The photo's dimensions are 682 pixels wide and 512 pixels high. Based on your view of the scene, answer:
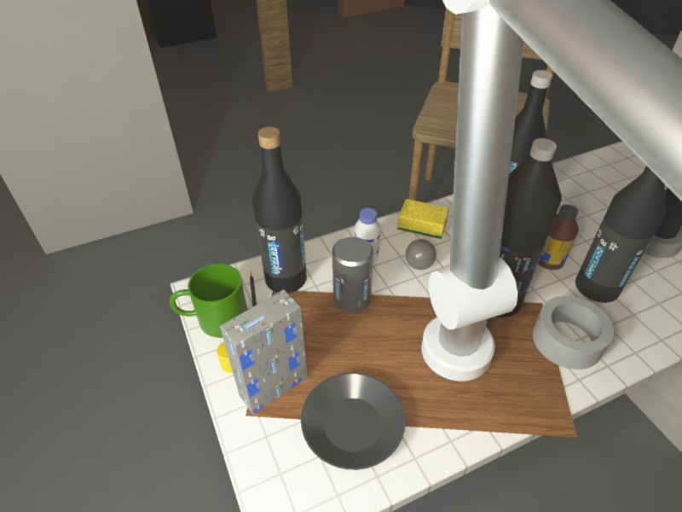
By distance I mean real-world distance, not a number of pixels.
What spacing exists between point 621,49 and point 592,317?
54.9cm

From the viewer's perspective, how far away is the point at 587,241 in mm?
1013

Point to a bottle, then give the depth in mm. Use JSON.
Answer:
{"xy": [560, 238], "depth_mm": 905}

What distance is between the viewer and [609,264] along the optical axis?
84.5cm

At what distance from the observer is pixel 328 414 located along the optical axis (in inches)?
29.58

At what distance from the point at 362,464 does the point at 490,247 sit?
0.33 m

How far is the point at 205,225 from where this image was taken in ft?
7.02

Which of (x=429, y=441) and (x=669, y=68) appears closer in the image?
(x=669, y=68)

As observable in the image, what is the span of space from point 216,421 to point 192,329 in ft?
0.58

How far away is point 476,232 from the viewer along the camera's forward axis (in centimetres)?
63.7

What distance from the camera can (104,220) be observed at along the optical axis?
203.5cm

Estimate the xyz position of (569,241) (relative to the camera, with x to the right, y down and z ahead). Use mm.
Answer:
(398, -25, 909)

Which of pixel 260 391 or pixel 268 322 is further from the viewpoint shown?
pixel 260 391

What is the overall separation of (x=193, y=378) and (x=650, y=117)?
1.52 m

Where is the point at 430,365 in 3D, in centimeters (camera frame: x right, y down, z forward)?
(13.8, 16.8, 80.1)

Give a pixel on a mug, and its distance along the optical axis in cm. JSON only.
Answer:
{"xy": [213, 289], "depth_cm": 88.6}

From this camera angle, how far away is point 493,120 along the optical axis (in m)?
0.56

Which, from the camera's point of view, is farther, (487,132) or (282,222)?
(282,222)

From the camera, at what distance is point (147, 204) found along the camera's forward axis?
2.07 m

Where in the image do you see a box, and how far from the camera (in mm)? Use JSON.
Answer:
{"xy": [266, 350], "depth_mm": 684}
